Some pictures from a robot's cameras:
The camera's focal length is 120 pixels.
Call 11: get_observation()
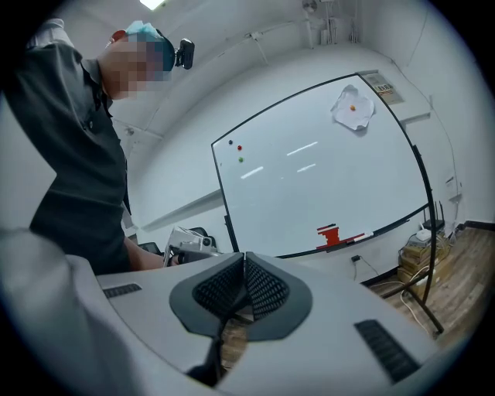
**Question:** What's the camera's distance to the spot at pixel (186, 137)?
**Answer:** 1.660 metres

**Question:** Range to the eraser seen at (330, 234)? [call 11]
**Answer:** 0.493 metres

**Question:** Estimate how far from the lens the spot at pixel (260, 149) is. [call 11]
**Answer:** 0.685 metres

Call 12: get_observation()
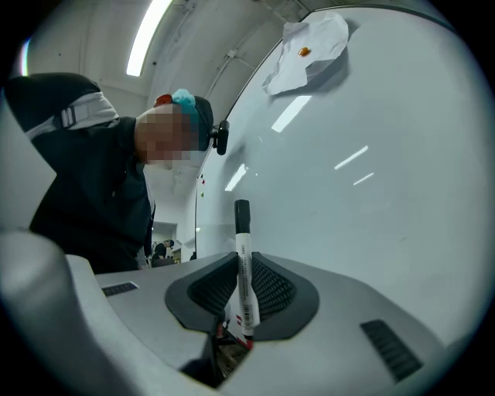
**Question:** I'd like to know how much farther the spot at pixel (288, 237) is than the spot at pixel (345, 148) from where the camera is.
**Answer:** 0.061 metres

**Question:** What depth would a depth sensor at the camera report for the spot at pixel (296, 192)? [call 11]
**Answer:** 0.584 metres

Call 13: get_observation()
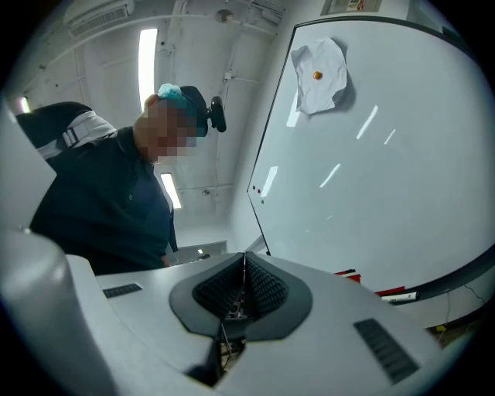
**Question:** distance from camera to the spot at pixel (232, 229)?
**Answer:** 3.558 metres

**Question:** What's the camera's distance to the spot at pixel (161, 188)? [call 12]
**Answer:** 2.892 metres

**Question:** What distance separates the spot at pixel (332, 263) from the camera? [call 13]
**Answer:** 0.333 metres

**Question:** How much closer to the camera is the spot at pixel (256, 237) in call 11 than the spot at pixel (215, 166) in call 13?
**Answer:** 1.808 metres

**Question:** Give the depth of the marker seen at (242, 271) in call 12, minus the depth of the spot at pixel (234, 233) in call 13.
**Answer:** -3.265 metres

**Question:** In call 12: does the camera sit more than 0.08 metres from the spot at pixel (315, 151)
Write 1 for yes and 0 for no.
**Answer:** 1

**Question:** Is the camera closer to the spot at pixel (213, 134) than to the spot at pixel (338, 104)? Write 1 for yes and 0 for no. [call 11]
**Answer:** 0

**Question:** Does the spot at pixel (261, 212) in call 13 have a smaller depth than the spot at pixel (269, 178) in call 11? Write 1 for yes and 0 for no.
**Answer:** 0

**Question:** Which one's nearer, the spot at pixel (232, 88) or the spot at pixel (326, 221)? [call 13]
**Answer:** The spot at pixel (326, 221)

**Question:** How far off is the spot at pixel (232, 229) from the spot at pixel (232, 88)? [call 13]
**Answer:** 3.452 metres

